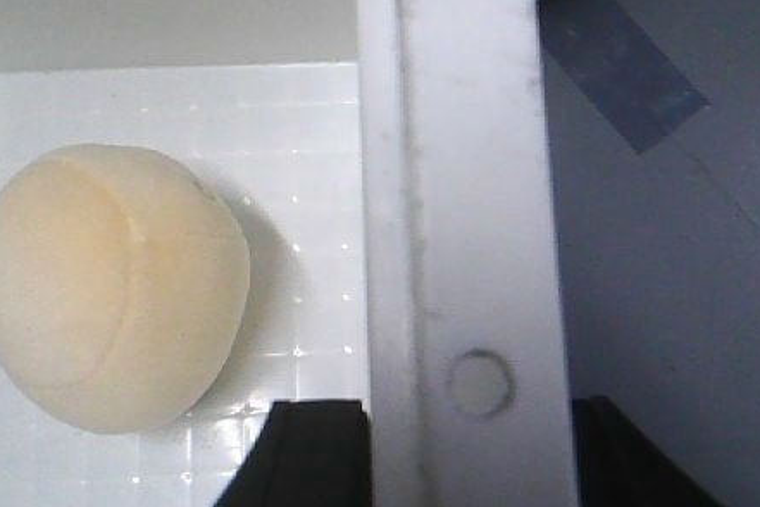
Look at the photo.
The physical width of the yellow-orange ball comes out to 8.4 centimetres.
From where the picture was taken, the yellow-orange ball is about 23.5 centimetres away.
